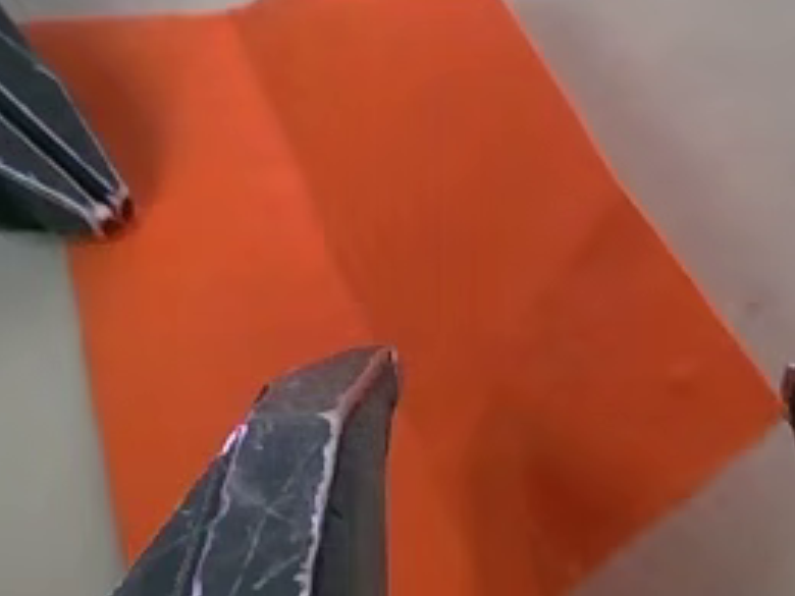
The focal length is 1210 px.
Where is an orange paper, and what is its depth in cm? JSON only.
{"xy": [359, 163], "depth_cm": 16.3}
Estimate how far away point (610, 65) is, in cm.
15.8
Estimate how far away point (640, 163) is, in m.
0.147
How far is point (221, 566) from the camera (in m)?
0.068
